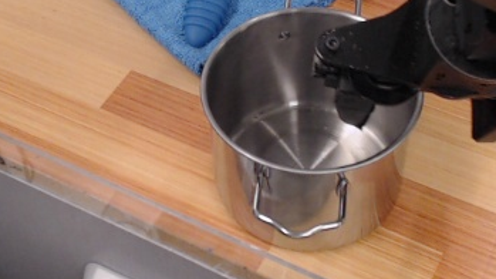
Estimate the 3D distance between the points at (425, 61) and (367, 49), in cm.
2.8
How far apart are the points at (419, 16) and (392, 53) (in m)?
0.017
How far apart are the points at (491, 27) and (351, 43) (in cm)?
8.4
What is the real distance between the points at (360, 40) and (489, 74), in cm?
6.1
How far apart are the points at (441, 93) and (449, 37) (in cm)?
4.6
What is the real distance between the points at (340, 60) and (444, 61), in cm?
5.3
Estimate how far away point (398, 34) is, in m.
0.320
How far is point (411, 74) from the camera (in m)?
0.316
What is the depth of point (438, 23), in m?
0.274
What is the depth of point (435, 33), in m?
0.273
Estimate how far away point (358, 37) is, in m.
0.320
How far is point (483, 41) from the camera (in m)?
0.249
